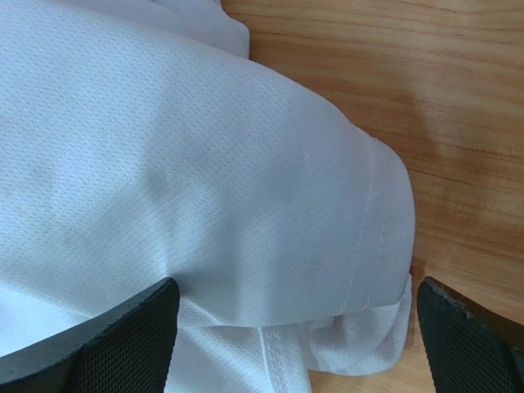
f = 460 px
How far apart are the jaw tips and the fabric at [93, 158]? Something like 7.1cm.
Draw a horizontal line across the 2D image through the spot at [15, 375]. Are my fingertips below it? No.
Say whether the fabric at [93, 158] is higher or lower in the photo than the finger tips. In the photo, the fabric at [93, 158] appears higher than the finger tips.
